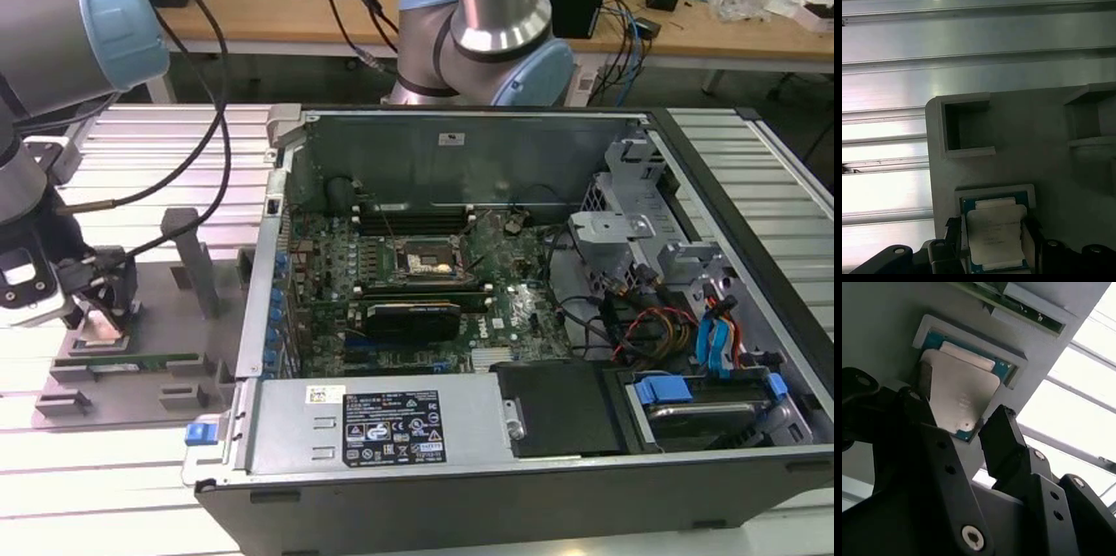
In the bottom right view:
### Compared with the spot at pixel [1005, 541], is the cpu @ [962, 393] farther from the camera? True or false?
True.

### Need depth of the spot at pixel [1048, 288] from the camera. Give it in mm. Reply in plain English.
From the lens, the spot at pixel [1048, 288] is about 138 millimeters away.

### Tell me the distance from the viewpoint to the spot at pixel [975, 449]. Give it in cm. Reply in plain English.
The range from the camera to the spot at pixel [975, 449] is 18.6 centimeters.

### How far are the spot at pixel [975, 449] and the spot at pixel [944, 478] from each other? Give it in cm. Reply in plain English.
The vector from the spot at pixel [975, 449] to the spot at pixel [944, 478] has a length of 11.3 centimeters.

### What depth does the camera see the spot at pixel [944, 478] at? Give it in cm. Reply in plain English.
In this image, the depth of the spot at pixel [944, 478] is roughly 7.4 centimeters.

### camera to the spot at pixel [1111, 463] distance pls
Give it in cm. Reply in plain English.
The distance between the lens and the spot at pixel [1111, 463] is 21.8 centimeters.

